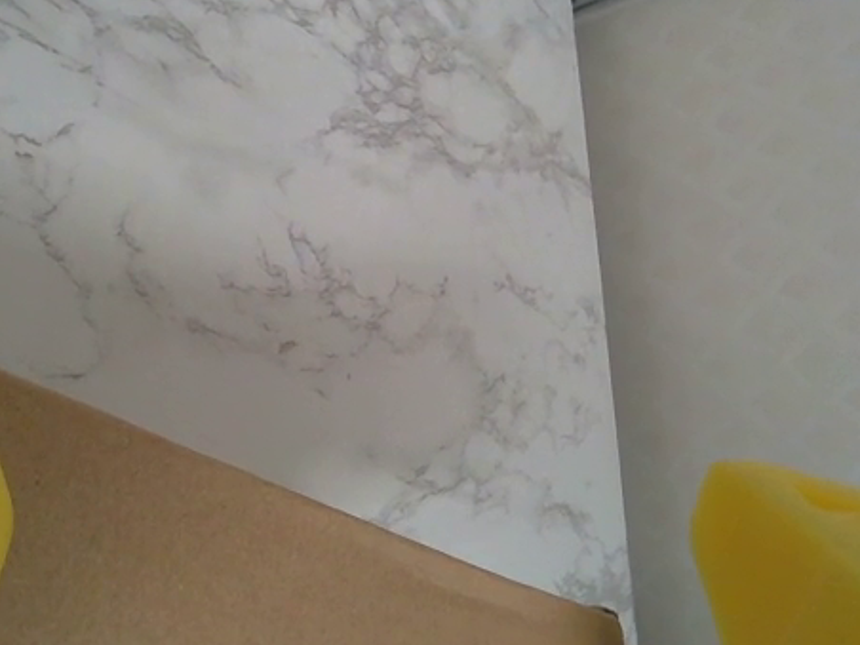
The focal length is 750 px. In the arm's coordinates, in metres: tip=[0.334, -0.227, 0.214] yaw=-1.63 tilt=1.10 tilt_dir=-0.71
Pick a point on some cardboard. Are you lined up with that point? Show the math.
Cardboard: at (175, 586)
Where the gripper would land if lowered vertically: (137, 484)
Offset right in the image ≈ 0.008 m
Offset up in the image ≈ -0.018 m
Image right, in the arm's axes = (cos(yaw), sin(yaw)) = (cos(-1.63), sin(-1.63)) = (-0.059, -0.998)
Image up, in the arm's axes = (-sin(yaw), cos(yaw)) = (0.998, -0.059)
Move = offset right * image right + offset up * image up = 0.008 * (-0.059, -0.998) + (-0.018) * (0.998, -0.059) = (-0.018, -0.007) m
New position = tip + move = (0.334, -0.227) + (-0.018, -0.007) = (0.316, -0.234) m
Length of the move = sqrt((-0.018)^2 + (-0.007)^2) = 0.019 m
Lined up (within 0.02 m)? 0.019 < 0.02, so yes
